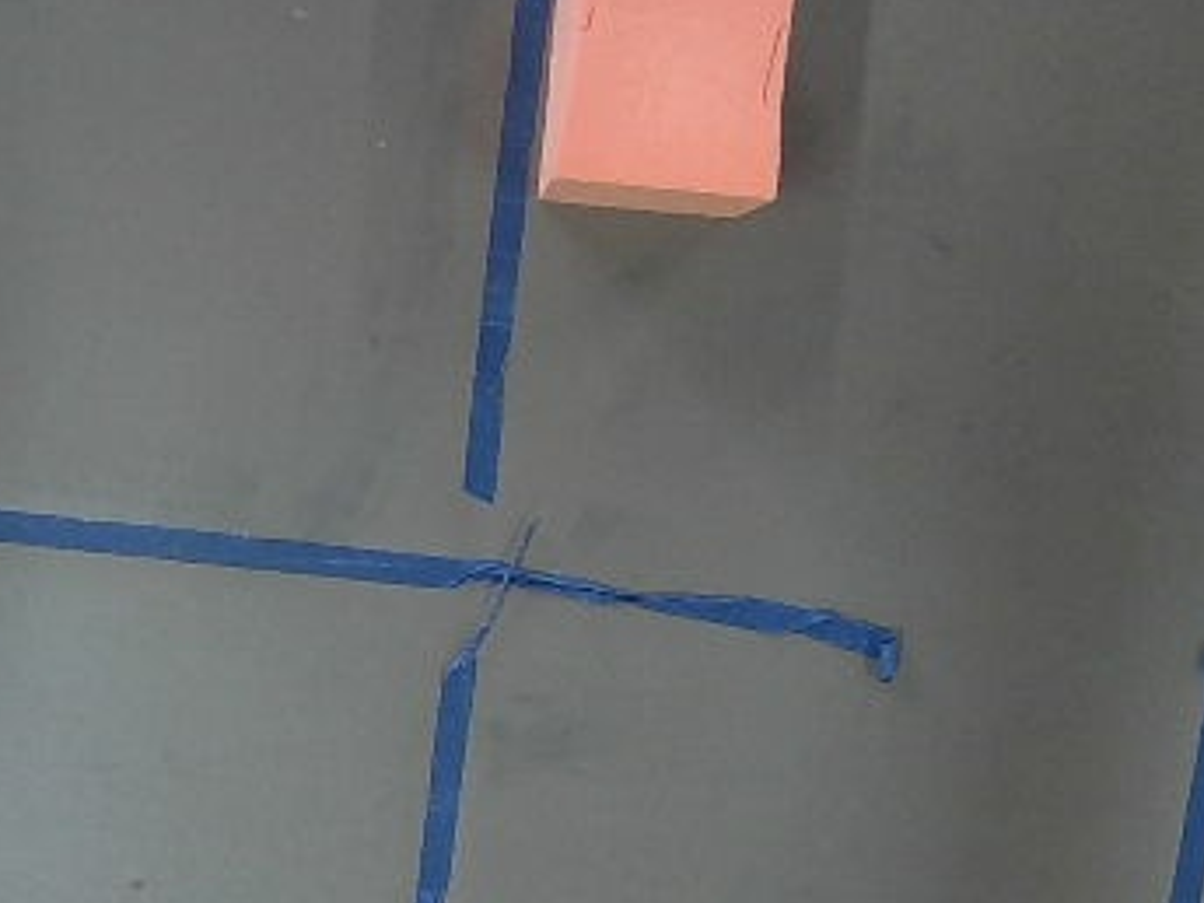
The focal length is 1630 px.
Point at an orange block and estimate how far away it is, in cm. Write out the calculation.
Position in the image: (670, 36)
Endpoints: (551, 66), (781, 86)
Size in pixels = √((781 − 551)² + (86 − 66)²) = 231 px
True size ≈ 6.1 cm
Distance from the camera = focal length × true size ÷ size in pixels = 1630 × 6.1 ÷ 231 = 43.0 cm
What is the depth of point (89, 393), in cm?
49.6
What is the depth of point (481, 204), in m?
0.488
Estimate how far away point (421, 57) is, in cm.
48.2
